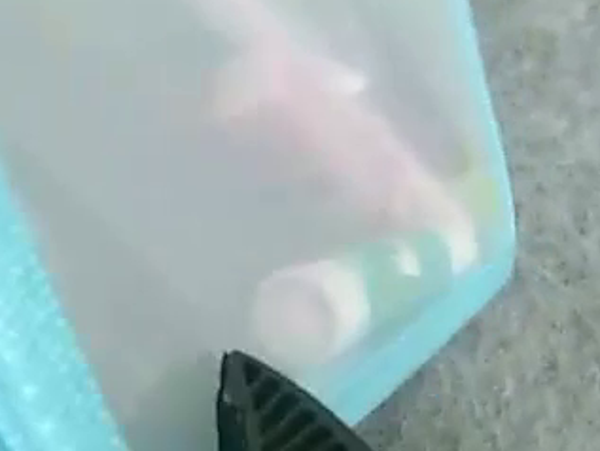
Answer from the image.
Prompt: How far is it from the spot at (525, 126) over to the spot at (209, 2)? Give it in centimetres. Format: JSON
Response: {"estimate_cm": 11.6}

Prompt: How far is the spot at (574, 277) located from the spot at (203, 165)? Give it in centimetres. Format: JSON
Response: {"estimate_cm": 13.4}

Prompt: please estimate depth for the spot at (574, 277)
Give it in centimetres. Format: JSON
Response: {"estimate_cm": 28.3}

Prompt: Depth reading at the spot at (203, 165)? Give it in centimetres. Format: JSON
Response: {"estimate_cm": 21.5}

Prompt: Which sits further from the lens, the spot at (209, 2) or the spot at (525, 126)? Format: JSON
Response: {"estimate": "spot at (525, 126)"}

